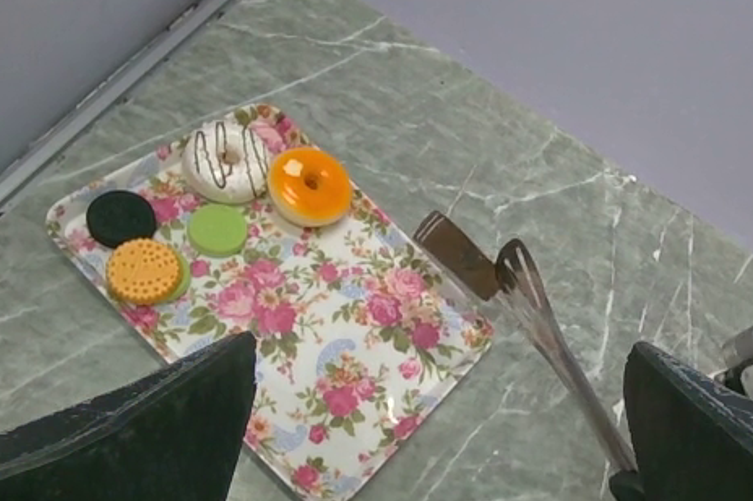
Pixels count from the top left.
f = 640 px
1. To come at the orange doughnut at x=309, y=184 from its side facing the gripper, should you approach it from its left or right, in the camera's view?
Right
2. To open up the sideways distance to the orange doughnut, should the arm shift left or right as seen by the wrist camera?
Right
